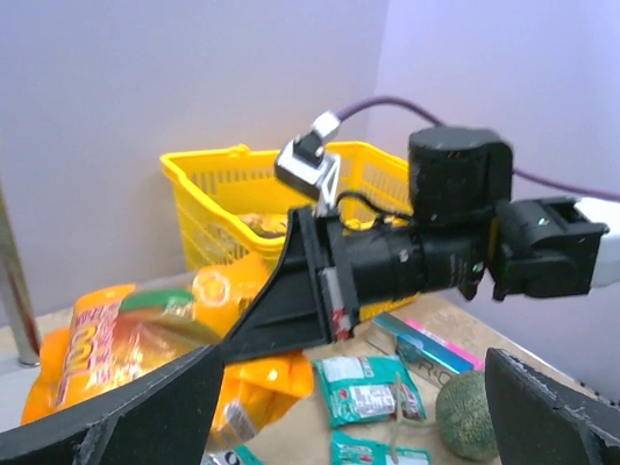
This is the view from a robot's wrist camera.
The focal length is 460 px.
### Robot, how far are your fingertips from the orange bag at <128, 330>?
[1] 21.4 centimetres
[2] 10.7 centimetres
[1] 21.4 centimetres

